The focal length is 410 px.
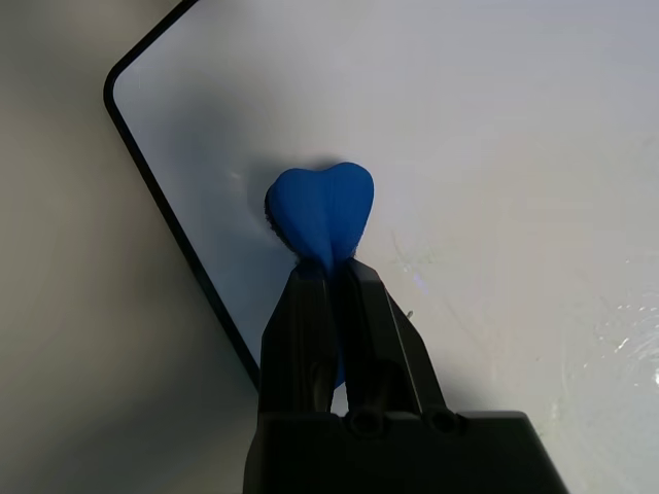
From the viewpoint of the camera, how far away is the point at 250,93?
0.525 ft

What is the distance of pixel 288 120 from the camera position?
0.159 m

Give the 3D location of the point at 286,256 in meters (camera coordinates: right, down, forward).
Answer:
(-0.015, 0.004, 0.165)

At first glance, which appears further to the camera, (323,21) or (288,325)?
(323,21)

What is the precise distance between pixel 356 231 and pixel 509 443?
0.079m

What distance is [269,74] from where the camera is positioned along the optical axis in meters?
0.158

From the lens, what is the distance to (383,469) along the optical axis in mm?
61

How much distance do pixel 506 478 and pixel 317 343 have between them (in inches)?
1.60

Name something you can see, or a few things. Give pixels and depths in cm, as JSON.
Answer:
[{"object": "blue eraser", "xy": [326, 211], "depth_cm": 13.3}]

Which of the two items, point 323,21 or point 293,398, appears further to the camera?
point 323,21

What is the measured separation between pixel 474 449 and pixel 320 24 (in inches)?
5.86

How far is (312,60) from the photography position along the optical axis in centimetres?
15.5

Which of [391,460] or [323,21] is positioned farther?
[323,21]

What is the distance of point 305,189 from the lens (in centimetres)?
13.5

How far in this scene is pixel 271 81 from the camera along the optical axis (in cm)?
15.8

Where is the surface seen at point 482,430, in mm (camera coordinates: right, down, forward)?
(26, 30, 66)

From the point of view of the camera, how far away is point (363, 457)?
0.206 feet
